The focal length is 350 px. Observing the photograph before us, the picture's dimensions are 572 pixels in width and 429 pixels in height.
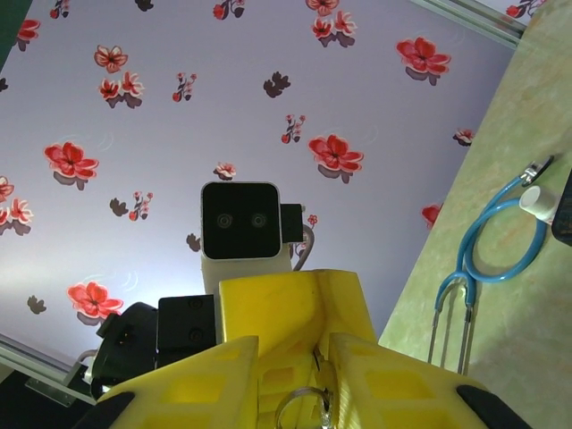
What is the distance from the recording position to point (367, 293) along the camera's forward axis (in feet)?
2.398

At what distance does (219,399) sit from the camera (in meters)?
0.061

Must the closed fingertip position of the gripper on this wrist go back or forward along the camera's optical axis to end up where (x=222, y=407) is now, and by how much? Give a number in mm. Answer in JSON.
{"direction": "back", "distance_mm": 34}

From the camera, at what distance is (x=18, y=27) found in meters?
0.741

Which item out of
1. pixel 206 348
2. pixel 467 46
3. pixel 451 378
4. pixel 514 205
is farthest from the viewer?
pixel 467 46

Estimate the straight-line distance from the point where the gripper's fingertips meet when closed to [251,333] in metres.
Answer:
0.013

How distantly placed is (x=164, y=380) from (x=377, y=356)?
0.044 metres

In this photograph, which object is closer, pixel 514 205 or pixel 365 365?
pixel 365 365

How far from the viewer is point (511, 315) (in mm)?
363

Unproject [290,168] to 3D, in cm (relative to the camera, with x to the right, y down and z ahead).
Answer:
(0.3, -9.8, 73.3)

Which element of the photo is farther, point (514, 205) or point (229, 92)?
point (229, 92)

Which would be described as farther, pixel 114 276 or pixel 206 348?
pixel 114 276

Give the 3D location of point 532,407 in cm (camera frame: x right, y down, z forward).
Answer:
(20.8, 16.5, 29.5)

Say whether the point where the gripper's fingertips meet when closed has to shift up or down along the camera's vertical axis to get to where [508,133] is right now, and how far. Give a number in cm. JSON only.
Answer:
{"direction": "up", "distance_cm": 16.3}

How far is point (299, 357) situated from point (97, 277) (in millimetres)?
772

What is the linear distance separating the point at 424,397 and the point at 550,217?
0.353 meters

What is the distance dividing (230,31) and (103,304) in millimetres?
642

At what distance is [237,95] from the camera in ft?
2.413

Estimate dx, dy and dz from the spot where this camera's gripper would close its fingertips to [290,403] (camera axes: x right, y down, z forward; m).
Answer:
(-0.001, 0.019, 0.009)

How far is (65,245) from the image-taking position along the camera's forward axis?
29.17 inches

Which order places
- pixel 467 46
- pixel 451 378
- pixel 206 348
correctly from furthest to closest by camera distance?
pixel 467 46, pixel 206 348, pixel 451 378

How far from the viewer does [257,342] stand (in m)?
0.086

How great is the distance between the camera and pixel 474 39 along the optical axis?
727 mm

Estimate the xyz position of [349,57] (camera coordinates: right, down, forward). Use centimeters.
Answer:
(12.8, -33.3, 73.2)

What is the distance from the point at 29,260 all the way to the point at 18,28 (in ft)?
1.641

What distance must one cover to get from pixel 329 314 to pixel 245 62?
73.9cm

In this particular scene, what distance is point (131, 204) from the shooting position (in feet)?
2.420
